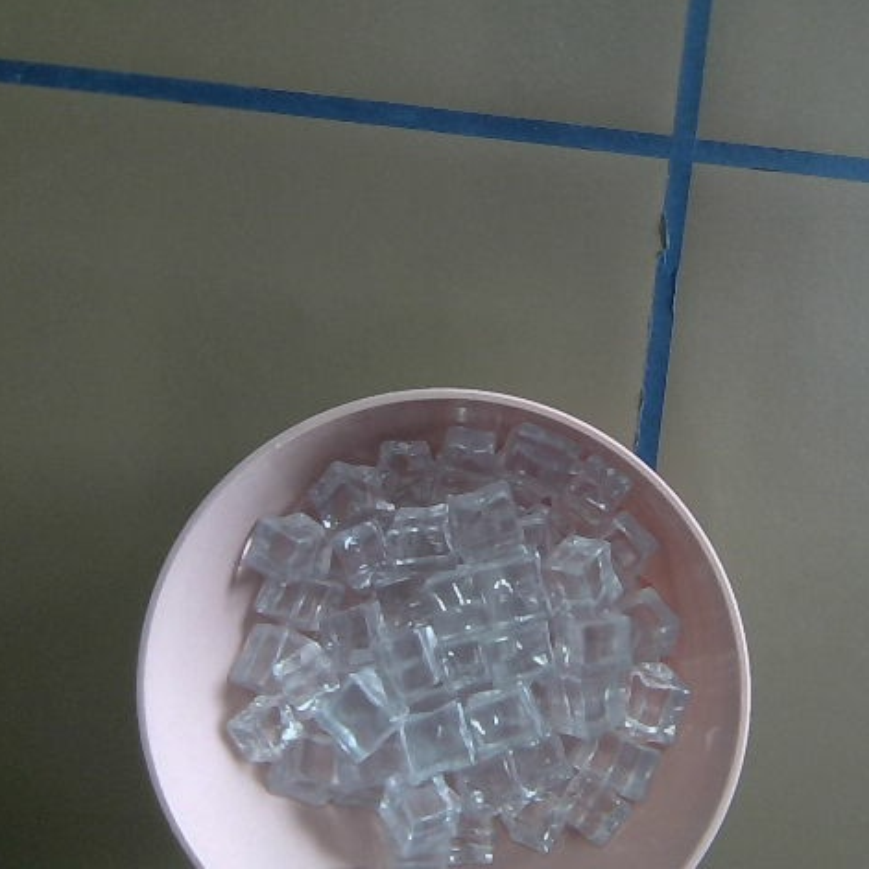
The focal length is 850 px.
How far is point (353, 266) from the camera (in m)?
0.375
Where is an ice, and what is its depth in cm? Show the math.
Location: (286, 547)
Edge pixels: (246, 547), (329, 547)
Apparent size = 329 - 246 = 83 px
Actual size ≈ 3.1 cm
Distance = focal length × actual size / apparent size = 850 × 3.1 / 83 = 31.7 cm
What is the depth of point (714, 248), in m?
0.375
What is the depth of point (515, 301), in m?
0.376
